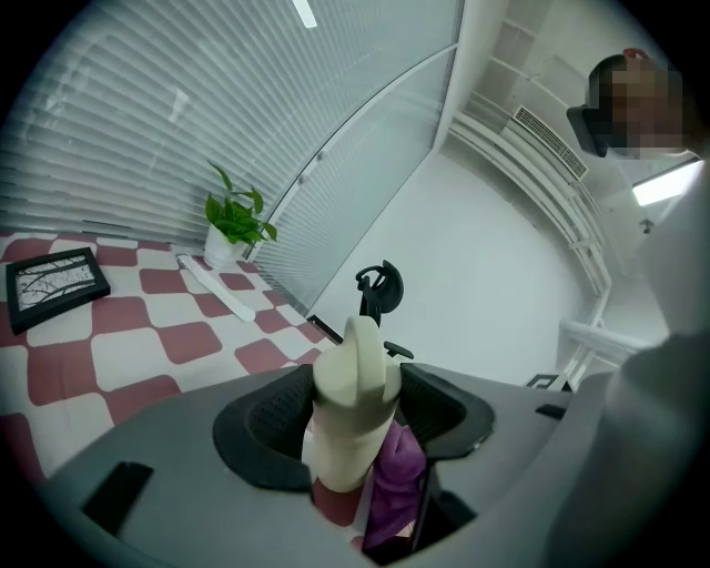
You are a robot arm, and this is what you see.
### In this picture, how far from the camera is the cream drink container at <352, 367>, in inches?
3 in

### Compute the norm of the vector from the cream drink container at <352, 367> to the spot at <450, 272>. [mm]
1752 mm

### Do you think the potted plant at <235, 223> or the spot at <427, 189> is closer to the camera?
the potted plant at <235, 223>

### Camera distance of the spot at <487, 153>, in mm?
1362 mm

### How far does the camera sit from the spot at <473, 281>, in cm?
153 cm

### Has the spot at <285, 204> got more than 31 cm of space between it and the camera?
yep

